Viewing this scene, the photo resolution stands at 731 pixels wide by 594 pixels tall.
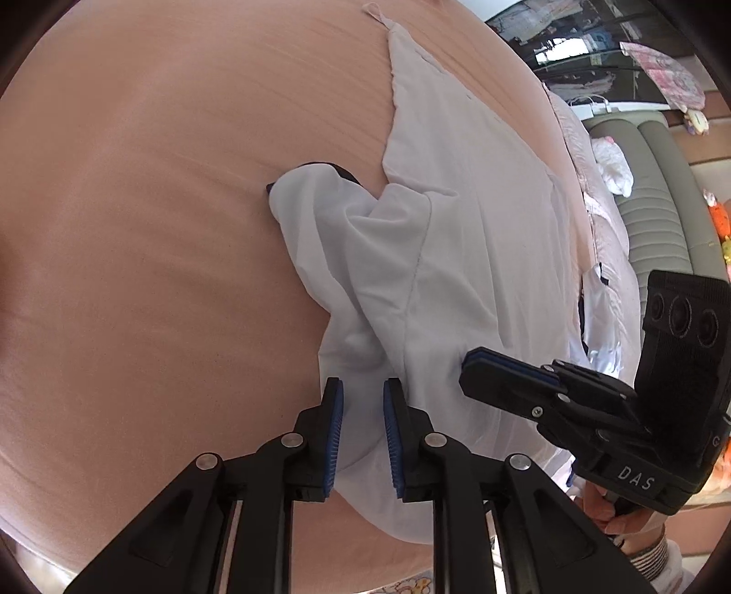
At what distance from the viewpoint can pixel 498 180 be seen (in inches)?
10.89

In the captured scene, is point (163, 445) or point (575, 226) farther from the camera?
point (575, 226)

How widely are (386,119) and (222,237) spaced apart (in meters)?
0.17

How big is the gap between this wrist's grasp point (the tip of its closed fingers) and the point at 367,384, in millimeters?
17

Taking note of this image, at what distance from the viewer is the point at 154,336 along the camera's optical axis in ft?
0.36

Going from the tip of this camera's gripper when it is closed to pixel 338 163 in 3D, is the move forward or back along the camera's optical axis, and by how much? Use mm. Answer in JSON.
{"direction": "forward", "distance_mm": 42}

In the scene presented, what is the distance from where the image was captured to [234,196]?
13.7 centimetres

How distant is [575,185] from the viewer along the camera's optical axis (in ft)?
1.76

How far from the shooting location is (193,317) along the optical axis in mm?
122

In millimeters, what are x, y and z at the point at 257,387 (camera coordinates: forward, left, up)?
(135, 54, -39)

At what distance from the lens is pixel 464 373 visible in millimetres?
137

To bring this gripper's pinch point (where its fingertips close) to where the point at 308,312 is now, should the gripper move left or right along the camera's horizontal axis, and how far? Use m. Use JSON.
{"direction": "left", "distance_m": 0.030}

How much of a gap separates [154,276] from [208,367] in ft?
0.18

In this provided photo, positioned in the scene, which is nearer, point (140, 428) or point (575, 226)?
point (140, 428)

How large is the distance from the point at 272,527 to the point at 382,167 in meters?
0.21

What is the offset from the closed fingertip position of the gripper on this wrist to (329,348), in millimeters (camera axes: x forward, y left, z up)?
(12, 17, 16)

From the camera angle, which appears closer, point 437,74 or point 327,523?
point 327,523

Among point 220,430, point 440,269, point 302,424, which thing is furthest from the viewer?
point 440,269

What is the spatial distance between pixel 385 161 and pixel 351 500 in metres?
0.23

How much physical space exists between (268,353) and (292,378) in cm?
1.8

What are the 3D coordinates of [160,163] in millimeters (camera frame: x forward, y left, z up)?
(114, 115, 84)

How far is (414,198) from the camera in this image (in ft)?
0.53

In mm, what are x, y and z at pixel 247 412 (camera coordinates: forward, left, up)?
(130, 59, -52)

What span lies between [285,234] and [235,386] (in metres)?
0.08

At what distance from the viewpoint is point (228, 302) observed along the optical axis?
132mm

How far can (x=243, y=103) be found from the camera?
0.14 m

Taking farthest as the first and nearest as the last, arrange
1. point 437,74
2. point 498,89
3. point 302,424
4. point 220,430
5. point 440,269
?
point 498,89, point 437,74, point 440,269, point 220,430, point 302,424
